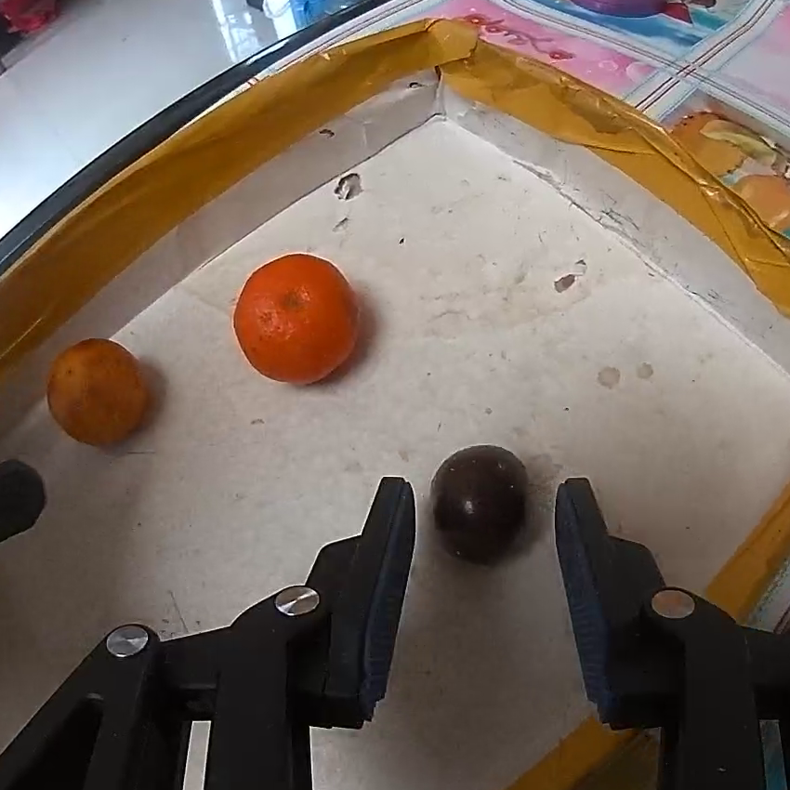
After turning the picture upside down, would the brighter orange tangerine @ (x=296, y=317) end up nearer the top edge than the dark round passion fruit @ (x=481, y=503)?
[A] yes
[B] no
[B]
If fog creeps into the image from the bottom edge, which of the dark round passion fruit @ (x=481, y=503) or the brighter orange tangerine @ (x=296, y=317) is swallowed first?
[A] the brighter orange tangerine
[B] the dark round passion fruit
[B]
